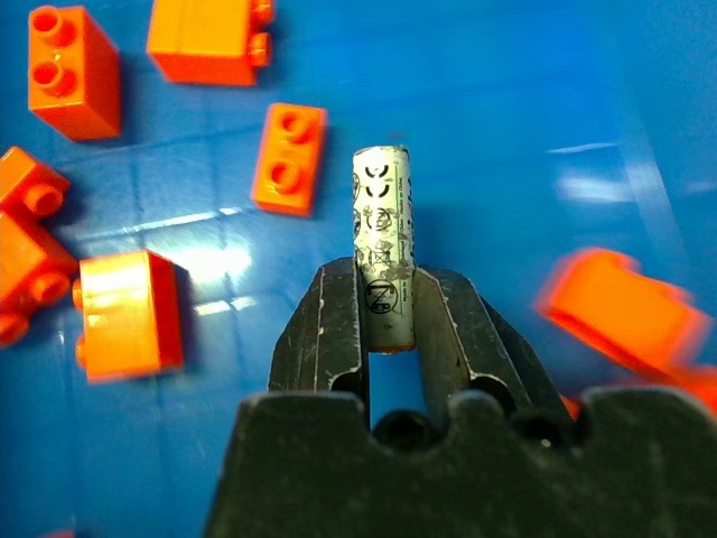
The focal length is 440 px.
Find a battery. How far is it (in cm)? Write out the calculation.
Pixel: (382, 167)
Endpoints: (380, 146), (387, 352)
Size in pixels = √((387 - 380)² + (352 - 146)²) = 206 px
Physical size ≈ 5.1 cm
Depth = focal length · physical size / size in pixels = 440 · 5.1 / 206 = 10.9 cm
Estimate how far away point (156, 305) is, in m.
0.111
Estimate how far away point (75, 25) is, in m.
0.120
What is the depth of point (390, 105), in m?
0.134
